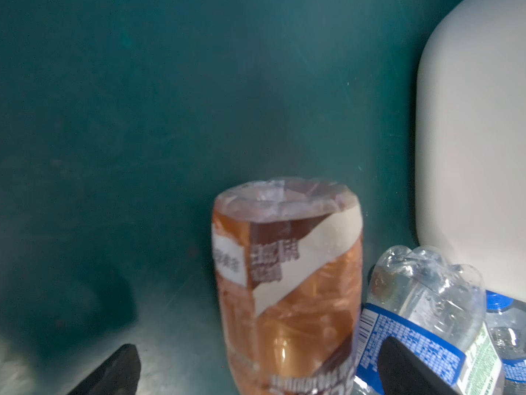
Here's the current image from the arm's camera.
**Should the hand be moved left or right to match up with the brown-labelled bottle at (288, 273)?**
right

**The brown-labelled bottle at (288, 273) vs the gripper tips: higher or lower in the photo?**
higher

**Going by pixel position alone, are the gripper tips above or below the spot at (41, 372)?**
above

